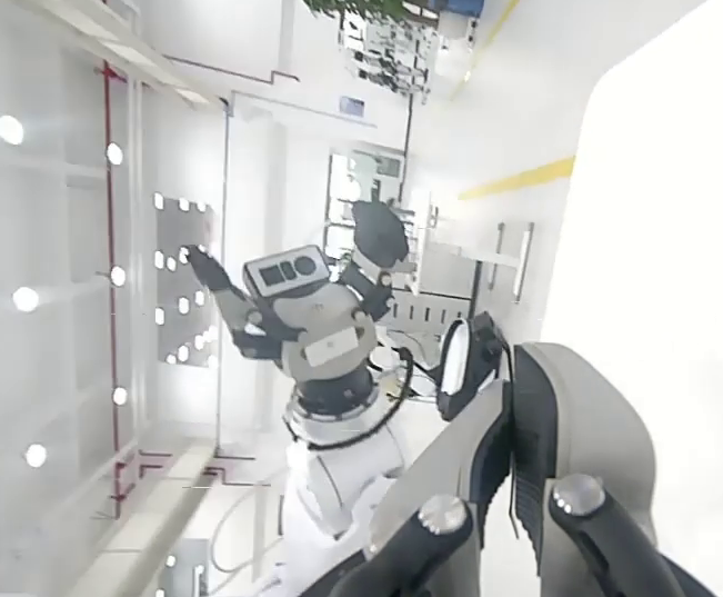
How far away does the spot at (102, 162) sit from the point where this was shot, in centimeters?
Estimated at 787.4 centimeters.
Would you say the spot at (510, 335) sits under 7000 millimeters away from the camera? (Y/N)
Y
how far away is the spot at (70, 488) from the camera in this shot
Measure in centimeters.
Its depth is about 710.1 centimeters.
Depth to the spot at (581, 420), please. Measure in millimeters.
That's 92 millimeters.
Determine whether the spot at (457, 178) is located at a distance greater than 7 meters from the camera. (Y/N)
N
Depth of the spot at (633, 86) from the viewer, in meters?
About 0.535 meters.
